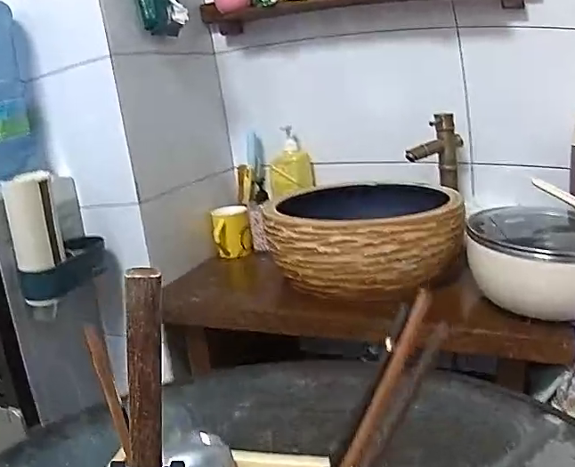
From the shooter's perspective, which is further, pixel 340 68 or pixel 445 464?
pixel 340 68

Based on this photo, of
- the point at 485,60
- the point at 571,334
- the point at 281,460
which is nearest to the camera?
the point at 281,460

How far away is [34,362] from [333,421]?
66.9cm

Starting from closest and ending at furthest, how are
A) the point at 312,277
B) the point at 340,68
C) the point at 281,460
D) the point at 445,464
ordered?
the point at 281,460, the point at 445,464, the point at 312,277, the point at 340,68

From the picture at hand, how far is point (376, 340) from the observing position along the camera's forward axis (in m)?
0.858

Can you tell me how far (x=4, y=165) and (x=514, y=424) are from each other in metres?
0.981

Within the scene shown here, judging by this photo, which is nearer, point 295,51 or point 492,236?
point 492,236

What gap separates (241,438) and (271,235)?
0.460 metres

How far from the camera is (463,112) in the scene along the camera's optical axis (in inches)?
45.78

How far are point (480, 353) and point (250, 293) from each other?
17.48 inches

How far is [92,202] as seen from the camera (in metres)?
1.094

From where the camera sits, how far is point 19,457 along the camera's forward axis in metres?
0.545

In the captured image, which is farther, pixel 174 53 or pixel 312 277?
pixel 174 53

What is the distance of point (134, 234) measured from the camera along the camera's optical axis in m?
1.074

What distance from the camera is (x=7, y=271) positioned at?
35.82 inches

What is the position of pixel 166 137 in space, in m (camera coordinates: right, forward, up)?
(-0.248, 1.142, 0.209)

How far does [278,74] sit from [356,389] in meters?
0.863

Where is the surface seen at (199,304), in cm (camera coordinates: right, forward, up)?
(-16.2, 100.0, -13.2)

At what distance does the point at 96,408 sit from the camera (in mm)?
648

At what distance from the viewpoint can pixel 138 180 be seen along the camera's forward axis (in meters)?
1.057

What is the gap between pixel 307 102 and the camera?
4.239 feet

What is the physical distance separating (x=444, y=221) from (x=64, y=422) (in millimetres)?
673

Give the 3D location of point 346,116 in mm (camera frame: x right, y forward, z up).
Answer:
(146, 1267, 275)
